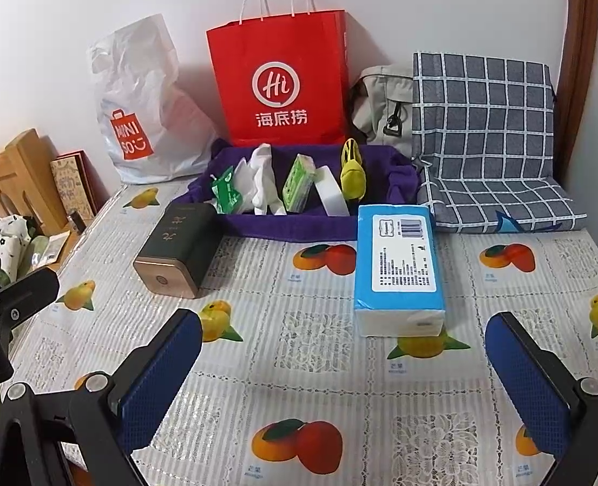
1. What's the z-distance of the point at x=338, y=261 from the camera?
approx. 43.0 cm
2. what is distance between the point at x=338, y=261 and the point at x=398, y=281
approx. 12.1 cm
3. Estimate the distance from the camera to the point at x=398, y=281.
approx. 31.9 cm
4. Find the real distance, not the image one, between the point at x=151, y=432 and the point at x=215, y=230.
approx. 40.1 cm
